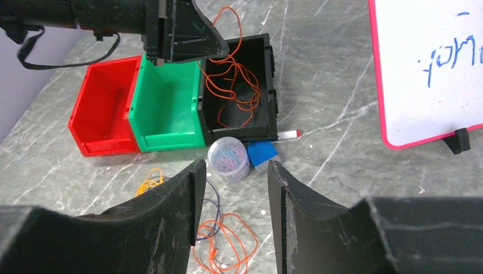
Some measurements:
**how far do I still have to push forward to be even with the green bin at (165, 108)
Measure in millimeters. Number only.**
281

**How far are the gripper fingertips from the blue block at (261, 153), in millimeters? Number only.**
247

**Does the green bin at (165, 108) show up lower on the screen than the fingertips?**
no

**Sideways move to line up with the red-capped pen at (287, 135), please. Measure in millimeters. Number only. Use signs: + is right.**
+75

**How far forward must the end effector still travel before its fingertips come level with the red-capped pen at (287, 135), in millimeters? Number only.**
186

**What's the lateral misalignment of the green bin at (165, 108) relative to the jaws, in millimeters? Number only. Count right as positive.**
-158

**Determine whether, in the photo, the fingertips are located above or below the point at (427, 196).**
above

